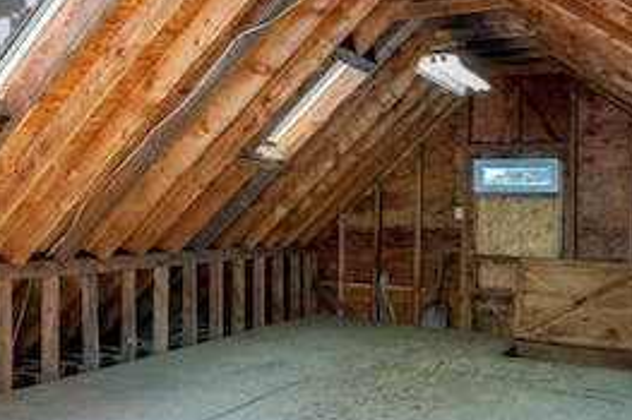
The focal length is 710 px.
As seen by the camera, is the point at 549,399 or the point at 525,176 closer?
the point at 549,399

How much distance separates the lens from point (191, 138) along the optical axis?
4909 millimetres

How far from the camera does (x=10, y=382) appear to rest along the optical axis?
187 inches

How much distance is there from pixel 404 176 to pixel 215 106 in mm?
4075

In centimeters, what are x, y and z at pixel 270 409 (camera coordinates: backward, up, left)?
(-461, -127, 32)

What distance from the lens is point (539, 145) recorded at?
7.94m

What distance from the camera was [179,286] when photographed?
7.31m

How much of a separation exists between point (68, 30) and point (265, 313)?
5.19 meters

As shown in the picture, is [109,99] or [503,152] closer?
[109,99]

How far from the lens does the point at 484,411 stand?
491 cm

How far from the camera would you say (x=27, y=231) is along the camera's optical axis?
181 inches

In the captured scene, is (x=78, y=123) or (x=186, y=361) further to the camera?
(x=186, y=361)

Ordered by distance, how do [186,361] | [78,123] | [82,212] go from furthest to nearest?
[186,361] > [82,212] > [78,123]

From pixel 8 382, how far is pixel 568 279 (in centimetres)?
551

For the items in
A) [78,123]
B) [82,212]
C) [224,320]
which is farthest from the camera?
[224,320]

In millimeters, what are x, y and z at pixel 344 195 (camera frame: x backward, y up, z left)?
(-8257, 174, -282)

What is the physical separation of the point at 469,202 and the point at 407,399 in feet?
11.7

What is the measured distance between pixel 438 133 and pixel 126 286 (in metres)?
4.13

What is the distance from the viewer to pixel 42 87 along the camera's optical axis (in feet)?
10.8

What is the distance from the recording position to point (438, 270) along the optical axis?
27.6 ft

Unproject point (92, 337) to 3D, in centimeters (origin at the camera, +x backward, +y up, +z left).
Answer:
(-555, -102, 181)

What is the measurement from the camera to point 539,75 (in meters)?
7.97

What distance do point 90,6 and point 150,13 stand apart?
1.20 ft
